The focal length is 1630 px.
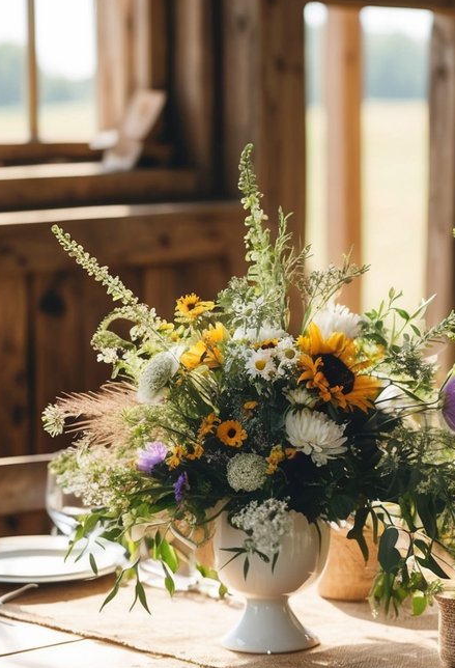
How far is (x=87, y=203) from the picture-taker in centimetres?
346

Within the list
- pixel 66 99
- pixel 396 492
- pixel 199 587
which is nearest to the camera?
pixel 396 492

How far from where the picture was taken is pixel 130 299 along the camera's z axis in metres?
1.94

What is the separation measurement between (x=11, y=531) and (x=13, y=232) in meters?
0.60

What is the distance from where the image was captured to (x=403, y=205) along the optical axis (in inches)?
190

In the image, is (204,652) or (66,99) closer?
(204,652)

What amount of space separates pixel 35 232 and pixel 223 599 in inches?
49.6

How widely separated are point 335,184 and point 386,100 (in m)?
0.39

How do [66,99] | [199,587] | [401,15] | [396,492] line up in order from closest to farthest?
[396,492], [199,587], [66,99], [401,15]

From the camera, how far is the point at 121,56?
3.63 m

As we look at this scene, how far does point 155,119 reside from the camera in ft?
11.7

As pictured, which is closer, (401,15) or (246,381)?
(246,381)

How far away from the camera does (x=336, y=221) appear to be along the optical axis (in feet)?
13.9

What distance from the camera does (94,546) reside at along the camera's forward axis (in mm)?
2305

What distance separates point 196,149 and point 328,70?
27.1 inches

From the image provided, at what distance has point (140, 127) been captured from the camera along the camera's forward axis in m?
3.58

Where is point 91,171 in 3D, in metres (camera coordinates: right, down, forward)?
(-0.29, -0.35, 3.51)

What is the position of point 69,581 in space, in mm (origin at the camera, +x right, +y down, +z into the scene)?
(-214, 337, 2223)

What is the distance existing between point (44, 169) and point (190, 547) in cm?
163

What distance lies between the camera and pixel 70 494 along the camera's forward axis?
2.41 meters

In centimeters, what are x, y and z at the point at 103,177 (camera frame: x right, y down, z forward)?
(-26, -33, 348)

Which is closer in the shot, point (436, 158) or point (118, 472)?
point (118, 472)

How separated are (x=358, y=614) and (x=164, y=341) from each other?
451 millimetres
